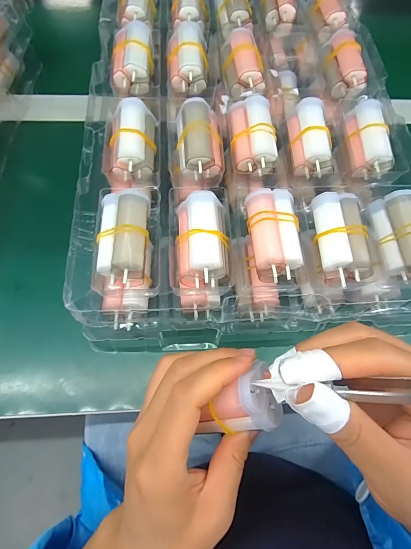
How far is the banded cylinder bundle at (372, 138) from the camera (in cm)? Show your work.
Opposite edges: (363, 97), (377, 179)
Actual size: about 7.2 cm
Size in the image = sqrt((377 - 363)^2 + (179 - 97)^2) = 83 px
Focal length: about 310 px
Distance from the camera = focal length * actual size / size in the image = 310 * 7.2 / 83 = 26.9 cm
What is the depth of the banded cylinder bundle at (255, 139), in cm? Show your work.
Opposite edges: (251, 94), (259, 175)
Actual size: about 7.0 cm
Size in the image = sqrt((259 - 251)^2 + (175 - 94)^2) = 81 px
Distance from the camera = focal length * actual size / size in the image = 310 * 7.0 / 81 = 26.8 cm
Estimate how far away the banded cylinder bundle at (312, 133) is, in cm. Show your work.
Opposite edges: (307, 96), (316, 177)
Actual size: about 7.0 cm
Size in the image = sqrt((316 - 307)^2 + (177 - 96)^2) = 81 px
Distance from the camera = focal length * actual size / size in the image = 310 * 7.0 / 81 = 26.8 cm
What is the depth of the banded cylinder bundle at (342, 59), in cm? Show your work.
Opposite edges: (336, 31), (353, 97)
Actual size: about 6.8 cm
Size in the image = sqrt((353 - 336)^2 + (97 - 31)^2) = 68 px
Distance from the camera = focal length * actual size / size in the image = 310 * 6.8 / 68 = 31.0 cm
